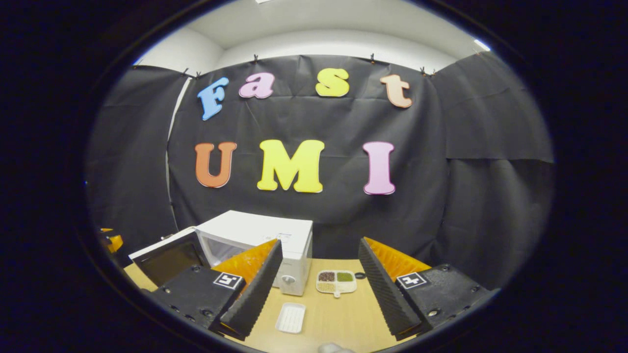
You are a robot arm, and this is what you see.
- Tell me if the surface at (244, 274) is farther away than the surface at (410, 113). True or false?
- False
- Determine the distance from the surface at (260, 284) to the surface at (401, 206). Measure in inches.
- The distance is about 33.8 inches.
- From the camera's point of view, is the surface at (337, 244) more than 72 inches away? True or false?
- False
- What depth does the camera see the surface at (328, 104) at, in inches?
- I'd say 30.4 inches.
- Quick check: how far is the surface at (397, 142) from the surface at (337, 244), in inches?
- Close to 28.2 inches.
- Determine whether the surface at (397, 142) is located at a distance greater than 21 inches from the camera. True or false?
- True
